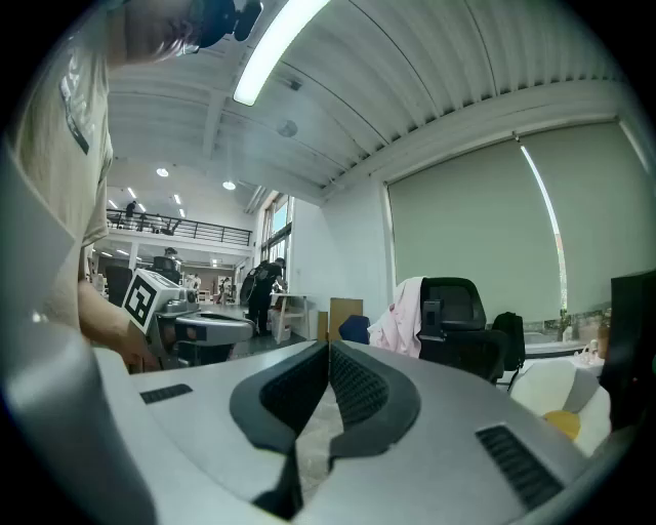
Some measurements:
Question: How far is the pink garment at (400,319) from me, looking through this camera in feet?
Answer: Depth: 1.8 ft.

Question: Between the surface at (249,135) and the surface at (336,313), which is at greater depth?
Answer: The surface at (336,313) is the farther one.

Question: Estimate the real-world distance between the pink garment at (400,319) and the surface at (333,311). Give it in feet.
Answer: ~6.1 ft

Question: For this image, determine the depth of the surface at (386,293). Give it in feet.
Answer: Close to 5.5 ft.

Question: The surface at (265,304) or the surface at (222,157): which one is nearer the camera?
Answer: It's the surface at (222,157).

